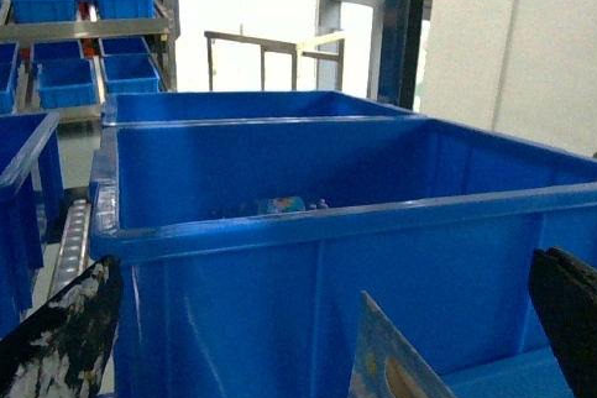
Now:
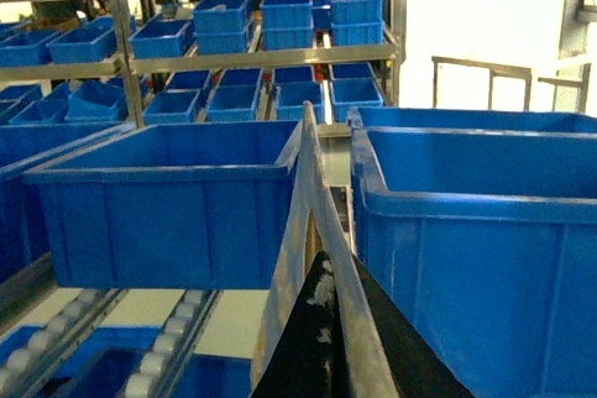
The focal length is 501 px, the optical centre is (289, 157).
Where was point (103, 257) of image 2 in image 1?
out of view
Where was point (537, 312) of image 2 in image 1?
[300, 335]
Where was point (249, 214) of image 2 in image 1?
out of view
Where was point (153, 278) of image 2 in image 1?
out of view
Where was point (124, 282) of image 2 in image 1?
out of view
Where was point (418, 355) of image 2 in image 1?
on the gripper
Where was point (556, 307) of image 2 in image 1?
[319, 325]
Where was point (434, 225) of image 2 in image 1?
[178, 265]
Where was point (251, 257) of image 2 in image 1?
out of view
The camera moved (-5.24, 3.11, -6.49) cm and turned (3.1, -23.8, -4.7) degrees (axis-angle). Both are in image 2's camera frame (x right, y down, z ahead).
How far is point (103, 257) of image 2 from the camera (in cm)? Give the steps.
Match in image 1: out of view, so can't triangulate
Depth ≈ 65.9 cm
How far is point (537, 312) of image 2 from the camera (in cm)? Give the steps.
Match in image 1: (300, 335)
Lens distortion: small
Corrected for the turn = (300, 335) rotated by (-3.1, 23.8, 4.7) degrees = (507, 395)
Disparity in y = 395 - 312 = 83 px
Pixels from centre = 395 - 157 = 238 px
Depth = (focal length × move down - pixels from centre × move ahead) / disparity = (501 × 3.11 - 238 × (-6.49)) / 83 = (1558.11 - (-1544.62)) / 83 = 3102.73 / 83 = 37.4 cm
